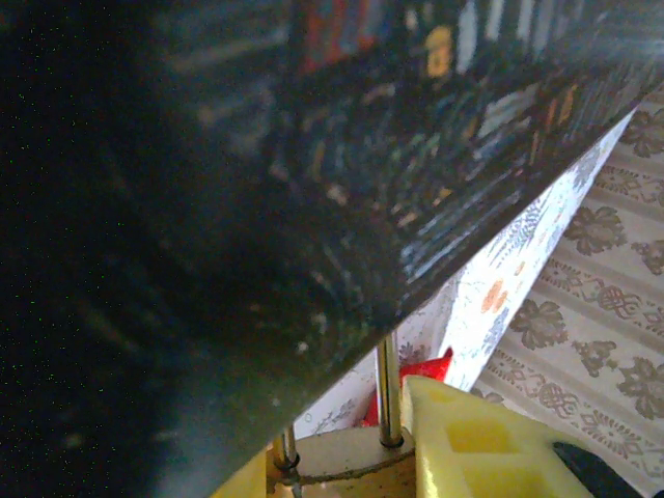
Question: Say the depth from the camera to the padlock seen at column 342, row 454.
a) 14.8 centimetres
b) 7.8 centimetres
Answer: b) 7.8 centimetres

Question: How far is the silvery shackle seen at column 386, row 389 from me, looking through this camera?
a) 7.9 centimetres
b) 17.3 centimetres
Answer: a) 7.9 centimetres

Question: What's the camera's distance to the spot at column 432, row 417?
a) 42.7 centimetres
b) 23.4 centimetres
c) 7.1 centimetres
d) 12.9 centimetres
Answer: c) 7.1 centimetres

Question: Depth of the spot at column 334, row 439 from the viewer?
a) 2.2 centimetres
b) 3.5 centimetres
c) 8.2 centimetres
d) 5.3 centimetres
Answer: c) 8.2 centimetres

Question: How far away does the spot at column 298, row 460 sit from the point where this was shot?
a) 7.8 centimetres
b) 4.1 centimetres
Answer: a) 7.8 centimetres

